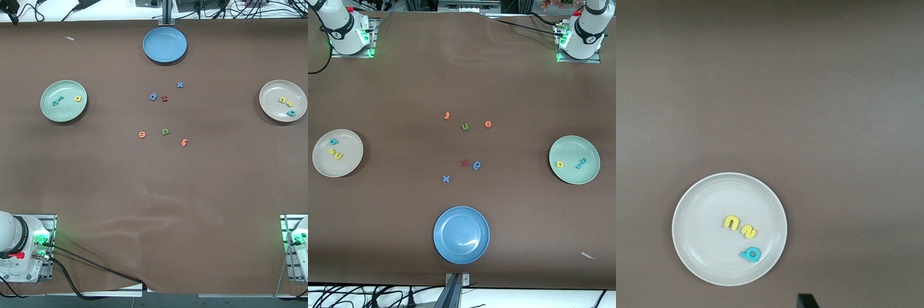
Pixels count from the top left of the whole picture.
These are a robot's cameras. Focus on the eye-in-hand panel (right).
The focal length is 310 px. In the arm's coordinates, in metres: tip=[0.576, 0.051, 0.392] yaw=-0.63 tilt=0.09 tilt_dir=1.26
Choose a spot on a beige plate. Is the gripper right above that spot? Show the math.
Beige plate: pixel (702, 234)
Going straight down, the gripper lands at: (726, 213)
Error right in the image ~ -0.043 m
Error up in the image ~ -0.038 m
Image right, in the arm's axes = (cos(yaw), sin(yaw)) = (cos(-0.63), sin(-0.63)) = (0.808, -0.589)
Image up, in the arm's axes = (-sin(yaw), cos(yaw)) = (0.589, 0.808)
Move = error right * image right + error up * image up = -0.043 * (0.808, -0.589) + (-0.038) * (0.589, 0.808) = (-0.057, -0.005) m
Target = tip + move = (0.576, 0.051) + (-0.057, -0.005) = (0.519, 0.046) m
Length of the move = sqrt((-0.057)**2 + (-0.005)**2) = 0.057 m
Lined up (within 0.02 m)? 0.057 >= 0.02, so no
